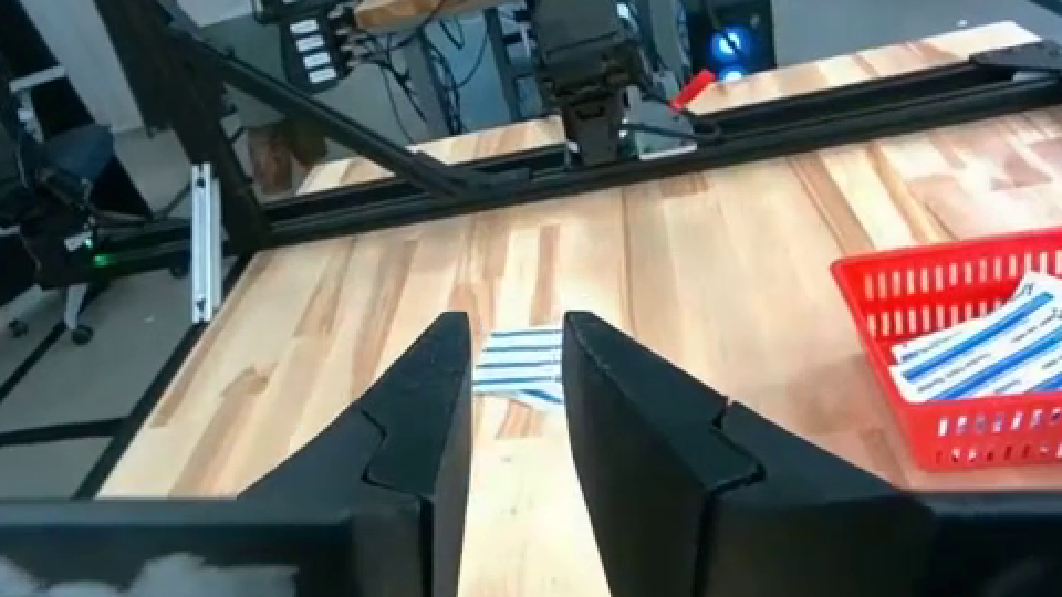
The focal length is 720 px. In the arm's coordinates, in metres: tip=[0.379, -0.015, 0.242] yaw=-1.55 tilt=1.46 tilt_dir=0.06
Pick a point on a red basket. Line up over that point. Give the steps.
Red basket: pixel (921, 288)
Spot straight below the gripper: below the image
Error right in the image: about 0.186 m
Error up in the image: about 0.246 m
Image right, in the arm's axes = (cos(yaw), sin(yaw)) = (cos(-1.55), sin(-1.55)) = (0.021, -1.000)
Image up, in the arm's axes = (-sin(yaw), cos(yaw)) = (1.000, 0.021)
Move = error right * image right + error up * image up = 0.186 * (0.021, -1.000) + 0.246 * (1.000, 0.021) = (0.250, -0.181) m
New position = tip + move = (0.379, -0.015) + (0.250, -0.181) = (0.629, -0.196) m
Distance to move = sqrt(0.250^2 + (-0.181)^2) = 0.309 m
Lined up to begin with (within 0.02 m)? 0.309 >= 0.02, so no
